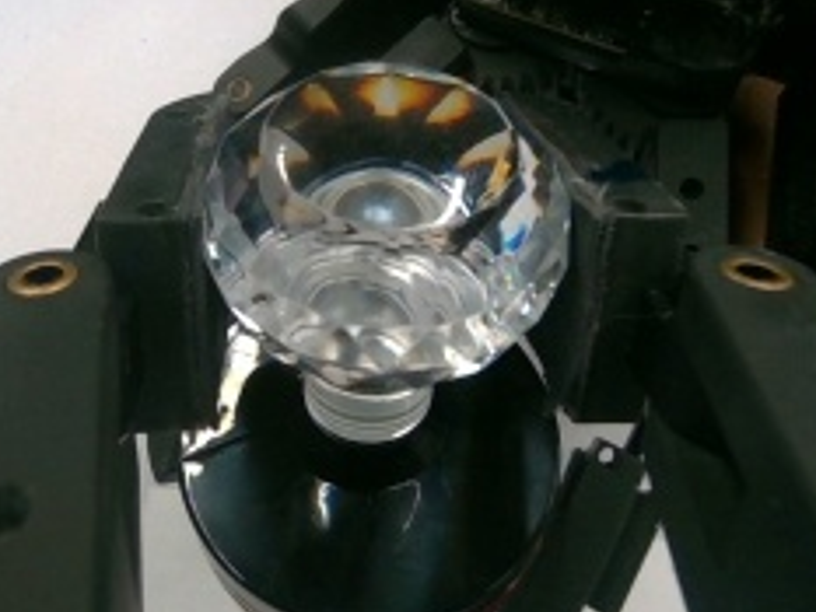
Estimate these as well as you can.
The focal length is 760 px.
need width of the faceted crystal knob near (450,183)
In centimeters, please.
Maybe 3.6 cm.

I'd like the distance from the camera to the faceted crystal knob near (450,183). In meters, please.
I'd estimate 0.082 m.

